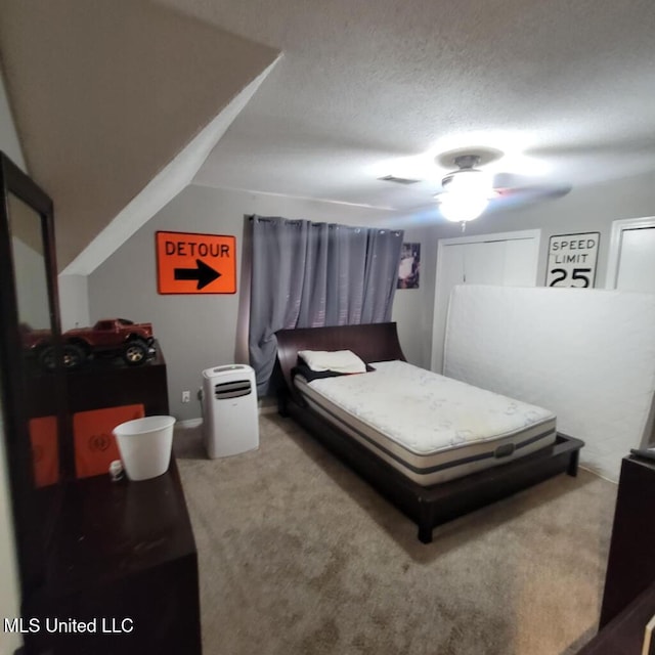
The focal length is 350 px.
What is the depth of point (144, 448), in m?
1.294
